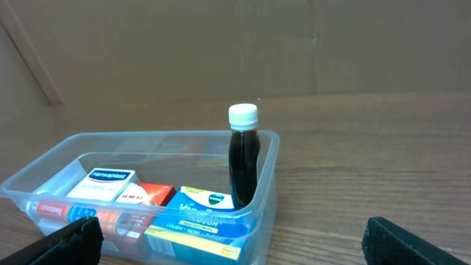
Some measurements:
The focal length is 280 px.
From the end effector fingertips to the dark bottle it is 7.5 inches.
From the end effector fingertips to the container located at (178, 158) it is 11.6 inches.
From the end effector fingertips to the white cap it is 7.5 inches.
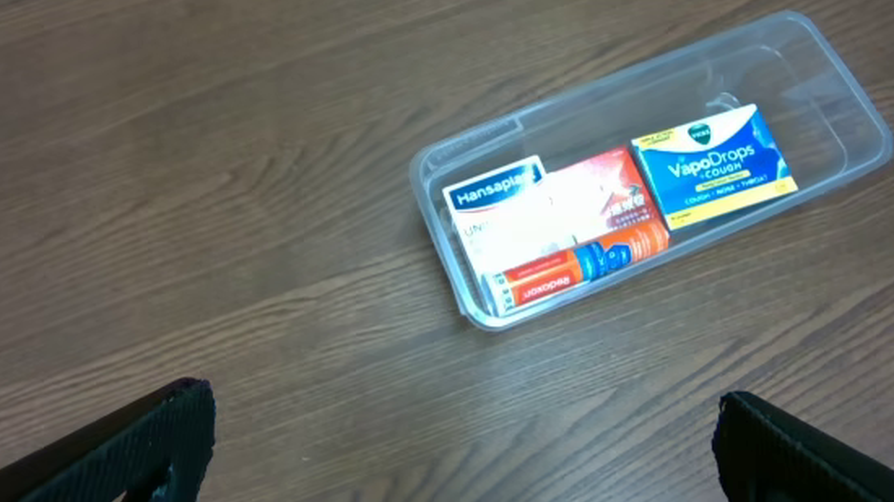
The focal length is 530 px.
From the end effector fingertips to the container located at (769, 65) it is 17.6 inches.
